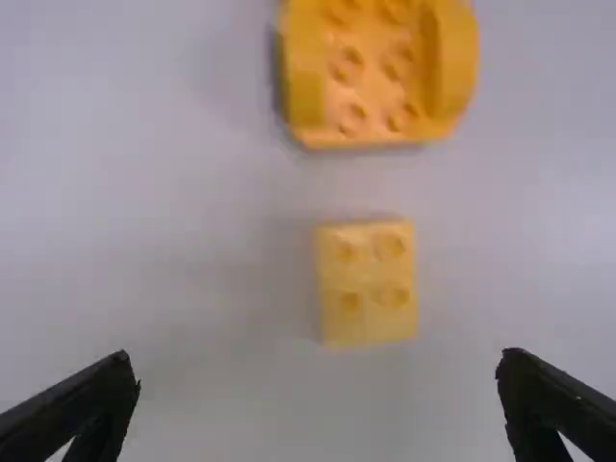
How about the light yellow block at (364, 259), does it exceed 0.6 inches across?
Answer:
Yes.
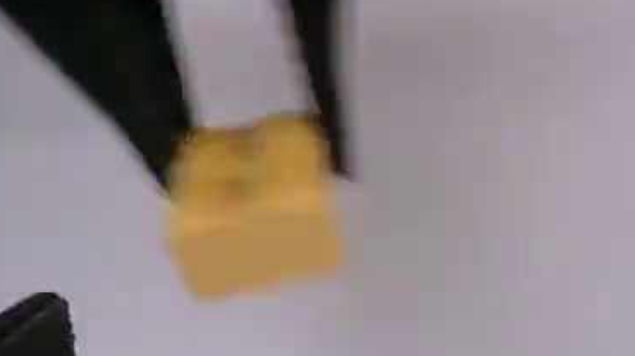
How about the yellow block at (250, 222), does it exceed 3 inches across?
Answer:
No.
